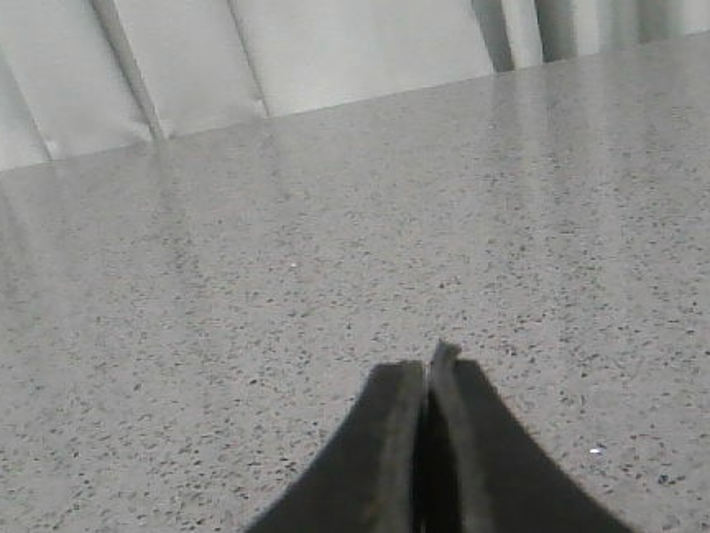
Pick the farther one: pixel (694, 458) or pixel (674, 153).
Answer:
That's pixel (674, 153).
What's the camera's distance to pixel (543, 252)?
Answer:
Maybe 35.1 cm.
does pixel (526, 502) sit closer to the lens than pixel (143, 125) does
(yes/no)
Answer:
yes
